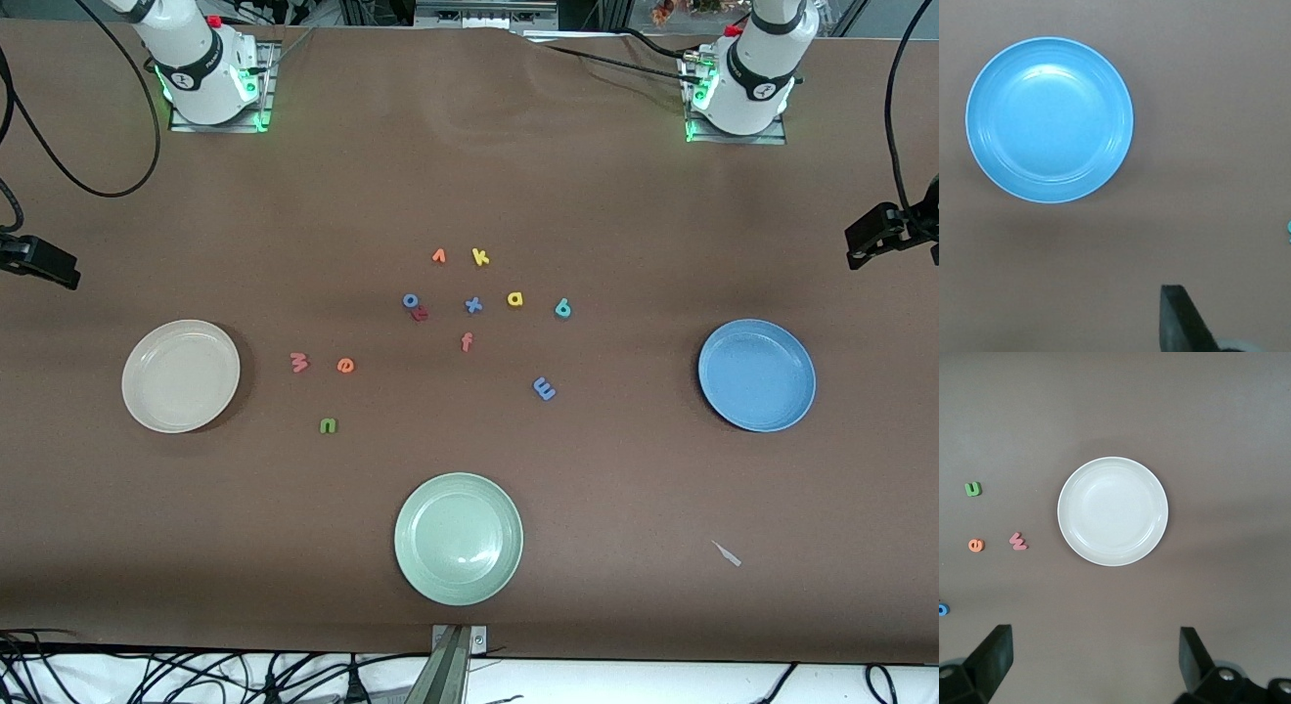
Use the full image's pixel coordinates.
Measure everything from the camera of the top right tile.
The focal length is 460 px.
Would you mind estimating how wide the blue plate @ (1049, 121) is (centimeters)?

19.8

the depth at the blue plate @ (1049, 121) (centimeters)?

56.2

